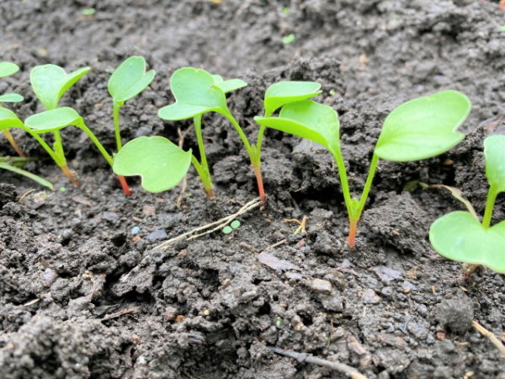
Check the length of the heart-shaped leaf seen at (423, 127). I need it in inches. 0.9 in
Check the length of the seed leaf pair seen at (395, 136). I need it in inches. 1.7 in
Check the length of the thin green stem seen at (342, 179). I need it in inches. 0.6 in
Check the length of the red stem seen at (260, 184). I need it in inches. 0.4 in
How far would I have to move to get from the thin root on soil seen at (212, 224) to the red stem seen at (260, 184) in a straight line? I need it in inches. 0.6 in
